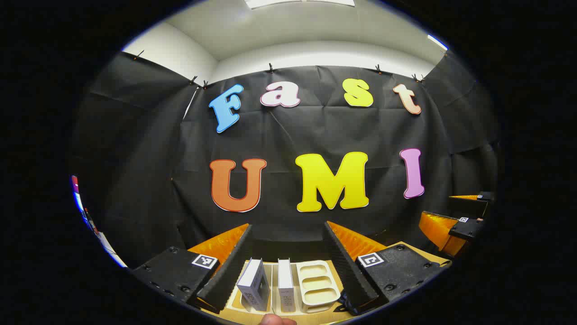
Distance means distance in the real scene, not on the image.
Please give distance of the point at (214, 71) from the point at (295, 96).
Best guess: 37.9 in.
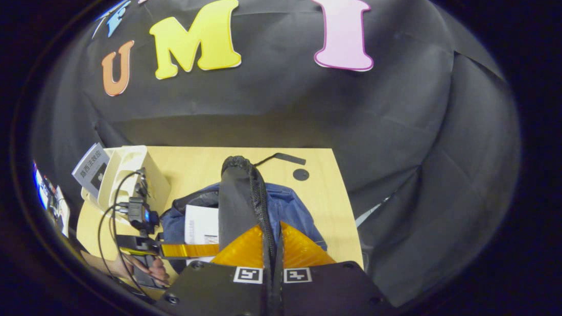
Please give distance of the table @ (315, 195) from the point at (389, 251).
Best guess: 26.1 in.
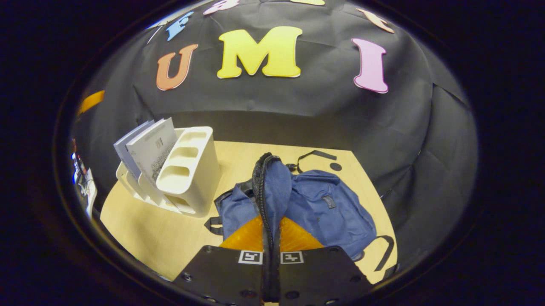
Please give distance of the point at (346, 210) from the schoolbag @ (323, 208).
Best guess: 2.7 in.
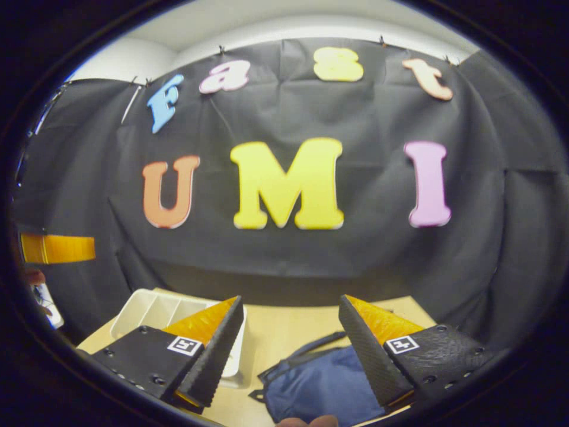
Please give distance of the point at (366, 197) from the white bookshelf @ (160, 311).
Best guess: 27.8 in.
